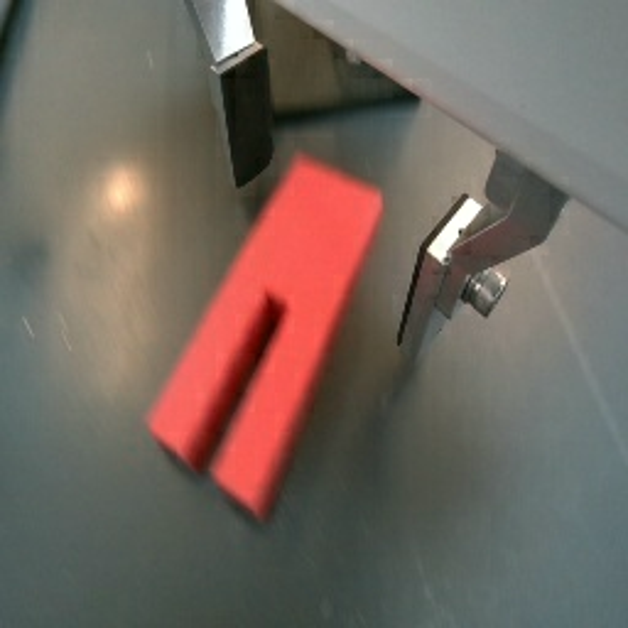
**Question:** Say whether point <253, 40> sits closer to the lens than point <18, 217> does. (Y/N)
**Answer:** Y

**Question:** Looking at this photo, what's the depth of point <293, 388>? Reply in plain English.
**Answer:** The camera is separated from point <293, 388> by 12.3 centimeters.

**Question:** Looking at this photo, what's the depth of point <67, 72>? Reply in plain English.
**Answer:** The range from the camera to point <67, 72> is 21.7 centimeters.

**Question:** Guess how far point <141, 543> is from the lens. Reply in plain English.
**Answer:** From where the picture was taken, point <141, 543> is about 11.9 centimeters away.

**Question:** Camera-to-point <244, 121> range? Reply in plain English.
**Answer:** From the viewpoint of this photo, point <244, 121> is 15.1 centimeters away.

